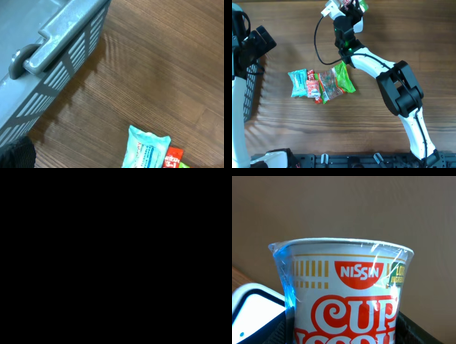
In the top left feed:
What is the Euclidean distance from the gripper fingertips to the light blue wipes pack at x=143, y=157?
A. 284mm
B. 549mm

A

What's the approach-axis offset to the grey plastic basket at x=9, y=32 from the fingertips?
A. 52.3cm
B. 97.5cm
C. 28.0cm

C

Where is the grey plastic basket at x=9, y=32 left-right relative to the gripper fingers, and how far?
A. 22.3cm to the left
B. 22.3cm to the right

A

